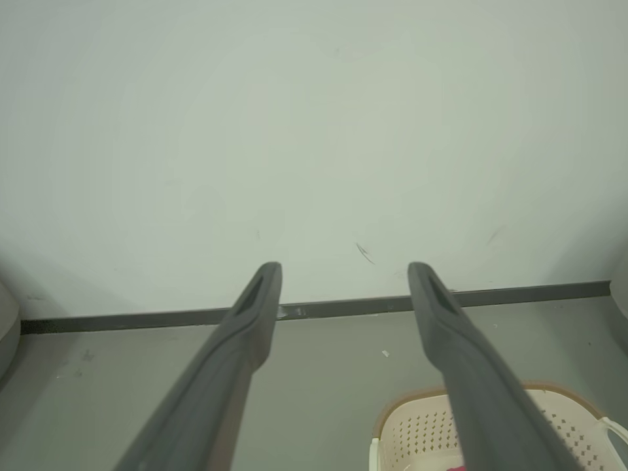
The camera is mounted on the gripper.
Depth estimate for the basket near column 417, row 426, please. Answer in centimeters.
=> roughly 40 centimeters
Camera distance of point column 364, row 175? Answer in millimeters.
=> roughly 520 millimeters
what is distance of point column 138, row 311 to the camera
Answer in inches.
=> roughly 30 inches
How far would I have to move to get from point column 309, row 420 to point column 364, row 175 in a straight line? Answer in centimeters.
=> roughly 42 centimeters
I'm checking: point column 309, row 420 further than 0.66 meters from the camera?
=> no
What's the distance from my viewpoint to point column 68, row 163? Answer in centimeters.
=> roughly 56 centimeters
